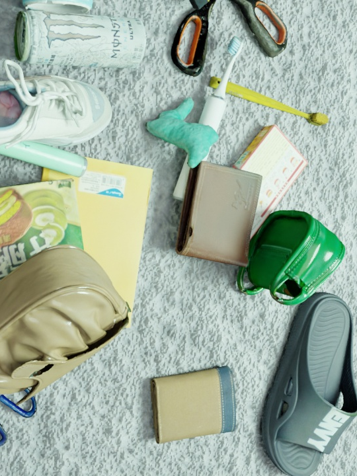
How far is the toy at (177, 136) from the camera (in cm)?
75.6
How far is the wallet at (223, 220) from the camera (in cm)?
77.1
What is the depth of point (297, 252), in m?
0.75
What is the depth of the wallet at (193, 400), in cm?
80.8
